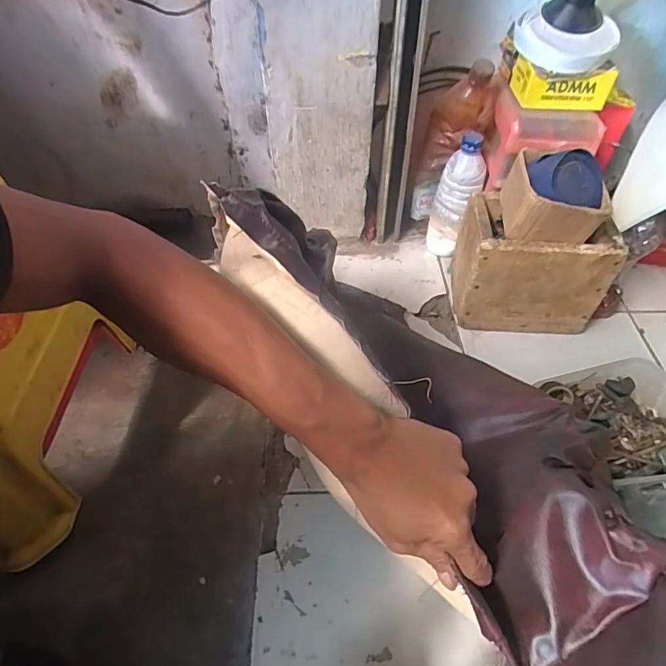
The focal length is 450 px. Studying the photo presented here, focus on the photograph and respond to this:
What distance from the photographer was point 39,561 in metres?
0.515

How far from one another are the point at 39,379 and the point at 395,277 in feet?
1.819

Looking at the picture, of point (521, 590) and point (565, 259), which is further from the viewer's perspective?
point (565, 259)

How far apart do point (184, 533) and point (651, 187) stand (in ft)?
2.417

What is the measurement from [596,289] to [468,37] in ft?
1.449

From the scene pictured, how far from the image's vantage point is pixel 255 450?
617mm

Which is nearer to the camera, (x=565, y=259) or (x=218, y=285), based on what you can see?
(x=218, y=285)

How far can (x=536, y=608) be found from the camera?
351 mm

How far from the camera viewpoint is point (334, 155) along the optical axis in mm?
717

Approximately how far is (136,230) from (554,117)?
0.615 meters

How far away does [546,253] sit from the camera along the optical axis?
0.618 m

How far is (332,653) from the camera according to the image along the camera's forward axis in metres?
0.467

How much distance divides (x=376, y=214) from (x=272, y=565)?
0.609 meters

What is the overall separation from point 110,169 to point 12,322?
0.487 meters

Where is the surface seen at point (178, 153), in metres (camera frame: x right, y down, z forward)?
(-0.277, -0.323, 0.816)

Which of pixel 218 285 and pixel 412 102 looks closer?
pixel 218 285

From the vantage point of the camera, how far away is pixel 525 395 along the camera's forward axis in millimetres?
494

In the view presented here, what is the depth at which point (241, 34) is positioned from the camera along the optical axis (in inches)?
26.55

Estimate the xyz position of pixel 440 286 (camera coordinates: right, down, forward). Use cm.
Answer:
(19.0, -8.2, 80.5)

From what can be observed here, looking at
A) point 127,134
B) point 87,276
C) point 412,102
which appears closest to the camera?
point 87,276

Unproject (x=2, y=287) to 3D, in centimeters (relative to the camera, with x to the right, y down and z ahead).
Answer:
(-18.3, -2.5, 25.2)

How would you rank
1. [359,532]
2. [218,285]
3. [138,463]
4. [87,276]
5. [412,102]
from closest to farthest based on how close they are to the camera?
[87,276]
[218,285]
[359,532]
[138,463]
[412,102]

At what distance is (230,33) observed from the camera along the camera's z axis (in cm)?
67.5
